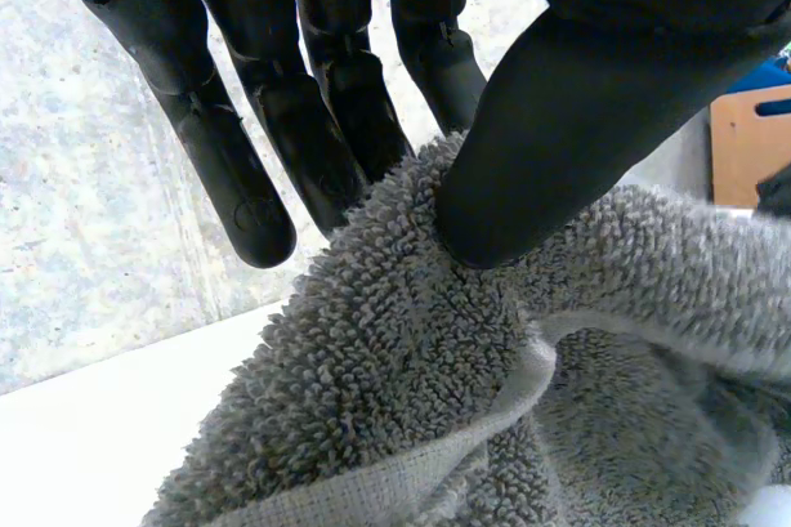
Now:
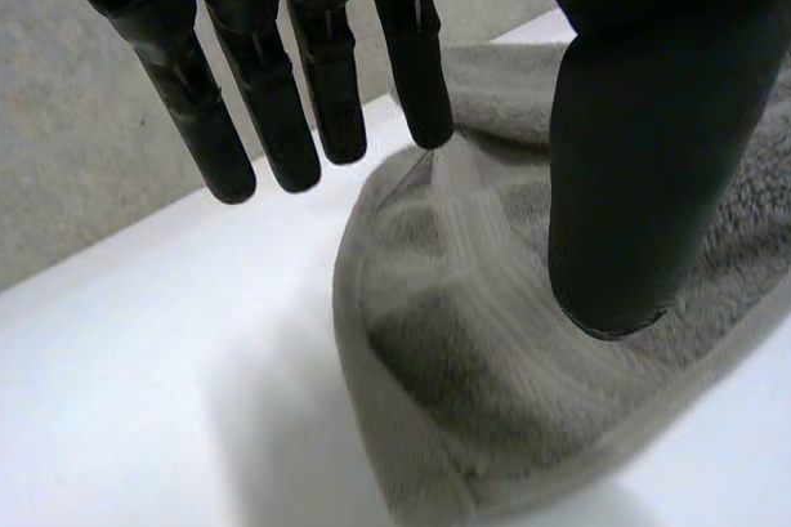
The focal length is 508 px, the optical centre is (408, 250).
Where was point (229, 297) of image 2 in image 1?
out of view
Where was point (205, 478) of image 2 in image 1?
out of view
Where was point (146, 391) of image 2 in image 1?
out of view
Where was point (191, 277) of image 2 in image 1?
out of view
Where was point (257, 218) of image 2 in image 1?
[44, 474]
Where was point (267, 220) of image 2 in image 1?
[50, 486]
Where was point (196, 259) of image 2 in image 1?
out of view
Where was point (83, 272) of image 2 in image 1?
out of view
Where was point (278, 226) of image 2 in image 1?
[54, 505]
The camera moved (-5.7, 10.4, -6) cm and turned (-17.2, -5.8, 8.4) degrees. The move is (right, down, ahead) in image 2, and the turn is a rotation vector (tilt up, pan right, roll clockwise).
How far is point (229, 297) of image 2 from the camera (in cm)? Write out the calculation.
Same point in image 1: out of view, so can't triangulate
Estimated depth ≈ 33.6 cm
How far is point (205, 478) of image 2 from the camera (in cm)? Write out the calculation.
Same point in image 1: out of view, so can't triangulate
Estimated depth ≈ 20.4 cm
